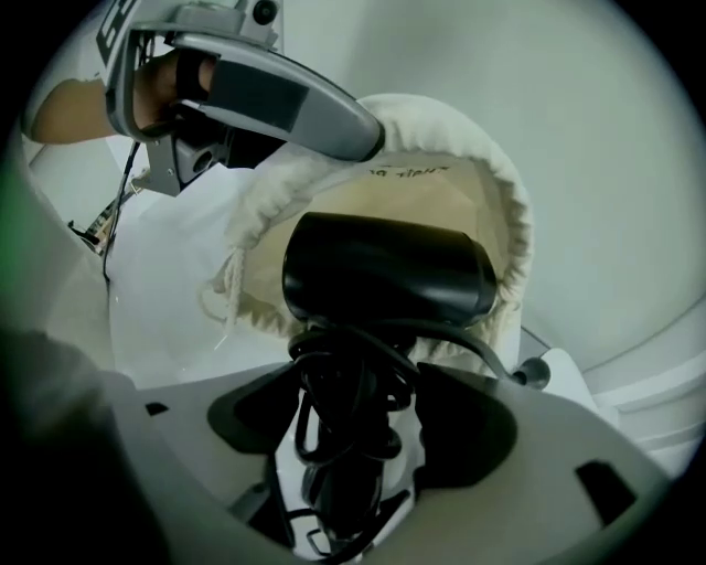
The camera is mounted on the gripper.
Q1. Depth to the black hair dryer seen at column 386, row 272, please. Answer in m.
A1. 0.10 m

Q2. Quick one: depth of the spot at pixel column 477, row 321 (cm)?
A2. 10 cm

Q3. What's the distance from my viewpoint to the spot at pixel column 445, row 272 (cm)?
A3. 10 cm

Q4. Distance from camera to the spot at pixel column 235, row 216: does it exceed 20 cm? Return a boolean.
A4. false

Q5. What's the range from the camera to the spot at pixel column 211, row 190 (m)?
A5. 0.34 m

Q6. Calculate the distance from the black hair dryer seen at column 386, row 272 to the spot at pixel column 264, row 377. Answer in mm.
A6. 94 mm

